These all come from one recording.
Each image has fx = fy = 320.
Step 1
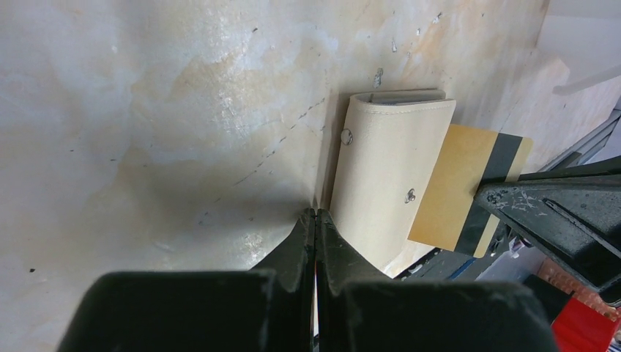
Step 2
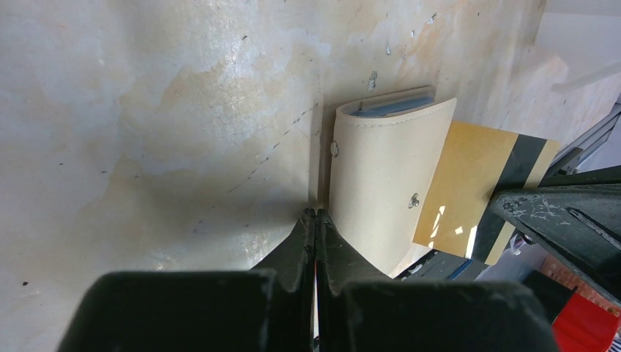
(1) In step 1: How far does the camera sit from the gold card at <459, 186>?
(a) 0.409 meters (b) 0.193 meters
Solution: b
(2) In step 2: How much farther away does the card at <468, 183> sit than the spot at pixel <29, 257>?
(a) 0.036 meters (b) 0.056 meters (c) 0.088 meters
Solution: c
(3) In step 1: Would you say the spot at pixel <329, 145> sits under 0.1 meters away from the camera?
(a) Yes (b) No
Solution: b
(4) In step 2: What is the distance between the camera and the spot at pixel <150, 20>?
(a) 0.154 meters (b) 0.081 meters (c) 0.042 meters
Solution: b
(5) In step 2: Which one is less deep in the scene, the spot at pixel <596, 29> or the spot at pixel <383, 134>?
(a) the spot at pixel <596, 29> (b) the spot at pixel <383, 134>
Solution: b
